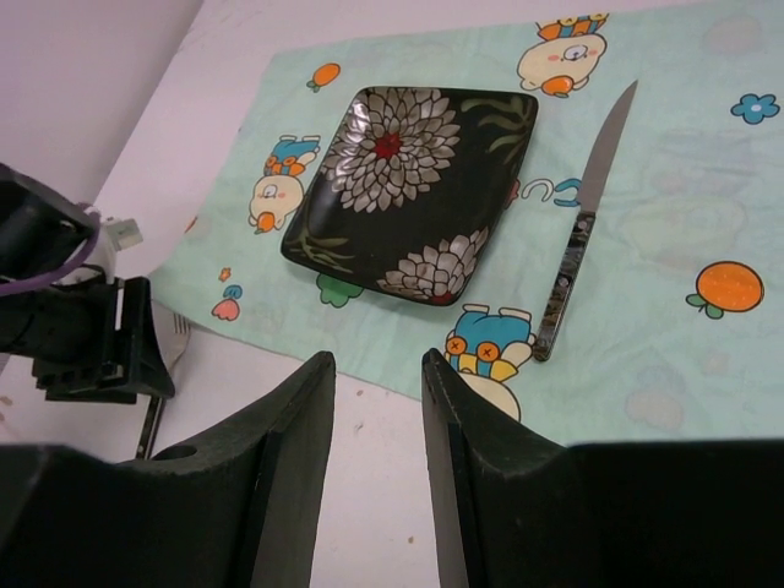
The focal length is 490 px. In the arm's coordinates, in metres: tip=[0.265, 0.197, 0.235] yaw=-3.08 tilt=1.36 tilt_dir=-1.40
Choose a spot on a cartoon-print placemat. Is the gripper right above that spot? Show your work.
Cartoon-print placemat: at (670, 339)
Where the gripper would land: (527, 452)
Error right in the image ≈ 0.098 m
Error up in the image ≈ 0.060 m
Image right, in the arm's axes = (cos(yaw), sin(yaw)) = (cos(-3.08), sin(-3.08)) = (-0.998, -0.062)
Image up, in the arm's axes = (-sin(yaw), cos(yaw)) = (0.062, -0.998)
Move = error right * image right + error up * image up = 0.098 * (-0.998, -0.062) + 0.060 * (0.062, -0.998) = (-0.094, -0.066) m
Goal = tip + move = (0.265, 0.197) + (-0.094, -0.066) = (0.171, 0.131) m
Distance to move = sqrt((-0.094)^2 + (-0.066)^2) = 0.115 m
Lined up (within 0.02 m)? 0.115 >= 0.02, so no
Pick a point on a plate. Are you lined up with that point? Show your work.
Plate: at (398, 213)
Where the gripper would land: (527, 452)
Error right in the image ≈ -0.083 m
Error up in the image ≈ 0.204 m
Image right, in the arm's axes = (cos(yaw), sin(yaw)) = (cos(-3.08), sin(-3.08)) = (-0.998, -0.062)
Image up, in the arm's axes = (-sin(yaw), cos(yaw)) = (0.062, -0.998)
Move = error right * image right + error up * image up = -0.083 * (-0.998, -0.062) + 0.204 * (0.062, -0.998) = (0.095, -0.198) m
Goal = tip + move = (0.265, 0.197) + (0.095, -0.198) = (0.360, -0.001) m
Distance to move = sqrt(0.095^2 + (-0.198)^2) = 0.220 m
Lined up (within 0.02 m)? 0.220 >= 0.02, so no
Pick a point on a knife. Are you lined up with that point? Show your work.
Knife: at (605, 146)
Where the gripper would land: (527, 452)
Error right in the image ≈ 0.090 m
Error up in the image ≈ 0.217 m
Image right, in the arm's axes = (cos(yaw), sin(yaw)) = (cos(-3.08), sin(-3.08)) = (-0.998, -0.062)
Image up, in the arm's axes = (-sin(yaw), cos(yaw)) = (0.062, -0.998)
Move = error right * image right + error up * image up = 0.090 * (-0.998, -0.062) + 0.217 * (0.062, -0.998) = (-0.076, -0.222) m
Goal = tip + move = (0.265, 0.197) + (-0.076, -0.222) = (0.189, -0.025) m
Distance to move = sqrt((-0.076)^2 + (-0.222)^2) = 0.235 m
Lined up (within 0.02 m)? 0.235 >= 0.02, so no
